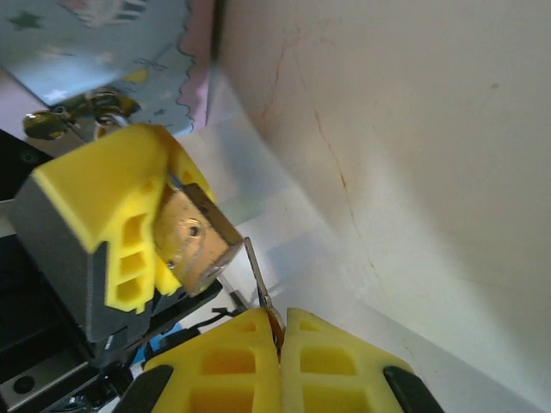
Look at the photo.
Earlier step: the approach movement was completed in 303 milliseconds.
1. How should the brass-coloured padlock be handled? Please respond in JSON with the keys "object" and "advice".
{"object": "brass padlock", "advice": "Grip the body firmly by its flat sides, keep it from rotating, and avoid covering the keyhole."}
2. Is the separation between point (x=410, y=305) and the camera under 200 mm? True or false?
true
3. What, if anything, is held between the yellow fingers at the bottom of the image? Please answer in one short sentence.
The yellow fingers are holding a thin, flat metal piece that resembles a key.
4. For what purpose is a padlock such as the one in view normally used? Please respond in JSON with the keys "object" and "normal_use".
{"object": "padlock", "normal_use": "Securing doors, gates, lockers or containers against unauthorised opening."}
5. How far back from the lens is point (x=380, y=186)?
69 mm
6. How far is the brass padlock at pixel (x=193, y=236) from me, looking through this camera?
106 mm
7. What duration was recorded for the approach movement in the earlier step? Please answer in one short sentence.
The approach movement took 303 milliseconds.
